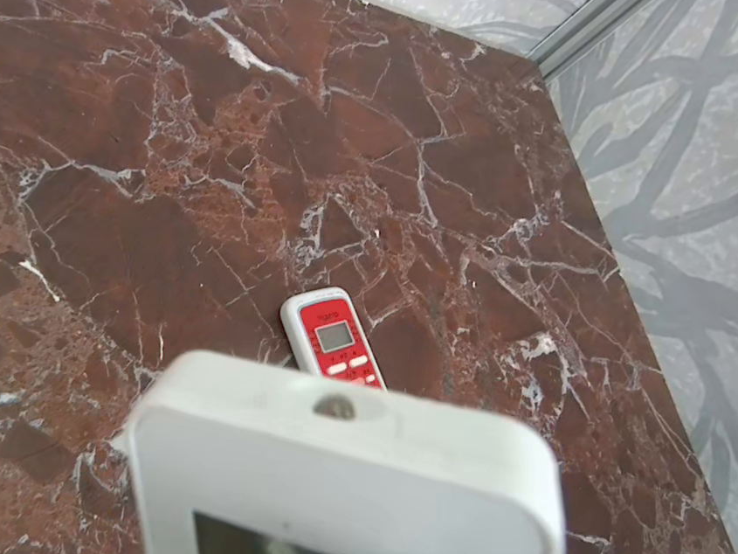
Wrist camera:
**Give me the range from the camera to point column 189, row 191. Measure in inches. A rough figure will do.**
14

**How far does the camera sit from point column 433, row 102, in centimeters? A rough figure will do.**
60

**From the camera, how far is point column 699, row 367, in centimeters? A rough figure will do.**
70

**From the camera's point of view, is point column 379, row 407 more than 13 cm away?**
No

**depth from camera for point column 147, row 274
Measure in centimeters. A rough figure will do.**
32

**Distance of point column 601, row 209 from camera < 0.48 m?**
No

